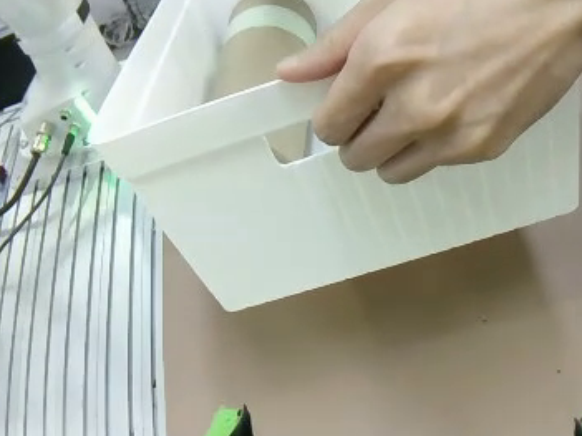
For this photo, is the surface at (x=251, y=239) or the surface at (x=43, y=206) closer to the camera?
The surface at (x=251, y=239)
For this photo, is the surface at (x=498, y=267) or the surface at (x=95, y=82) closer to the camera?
The surface at (x=498, y=267)
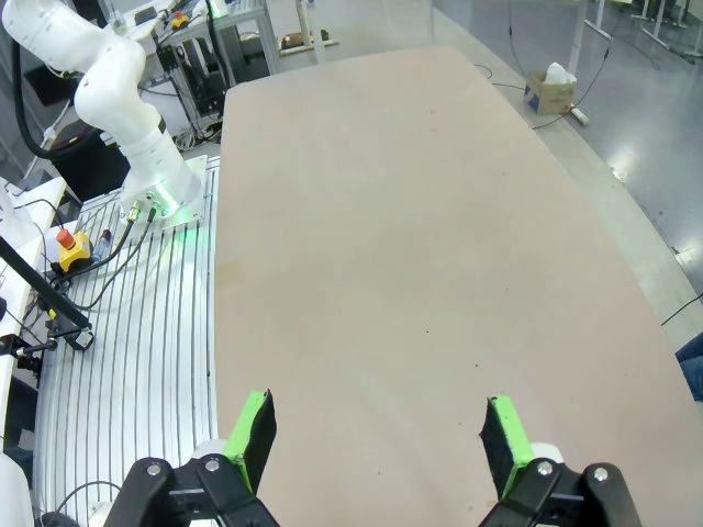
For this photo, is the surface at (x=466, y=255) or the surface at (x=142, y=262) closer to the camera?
The surface at (x=466, y=255)
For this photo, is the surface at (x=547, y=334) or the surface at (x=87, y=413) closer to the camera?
The surface at (x=547, y=334)
